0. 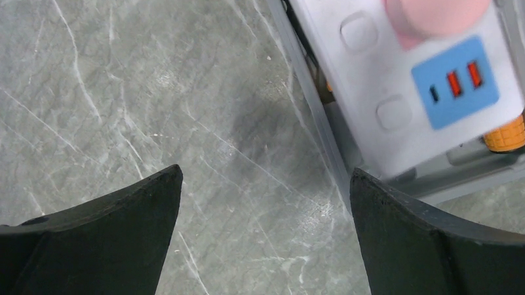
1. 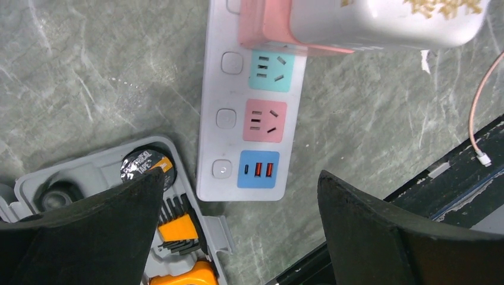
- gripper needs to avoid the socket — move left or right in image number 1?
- left
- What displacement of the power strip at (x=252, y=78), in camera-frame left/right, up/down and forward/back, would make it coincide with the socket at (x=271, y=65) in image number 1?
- 1.5 cm right, 1.0 cm up and 0.0 cm forward
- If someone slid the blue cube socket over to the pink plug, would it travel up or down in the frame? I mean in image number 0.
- up
